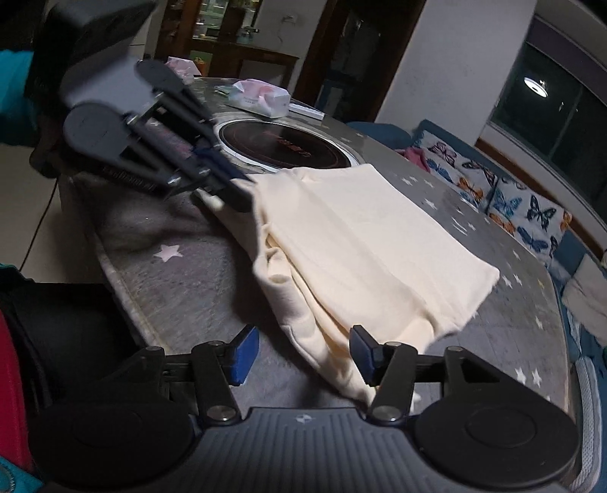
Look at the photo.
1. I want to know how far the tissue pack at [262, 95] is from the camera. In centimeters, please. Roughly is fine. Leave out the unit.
51
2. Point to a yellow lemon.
Not found
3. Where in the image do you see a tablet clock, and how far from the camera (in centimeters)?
Can't see any tablet clock
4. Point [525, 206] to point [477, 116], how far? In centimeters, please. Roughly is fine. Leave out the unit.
72
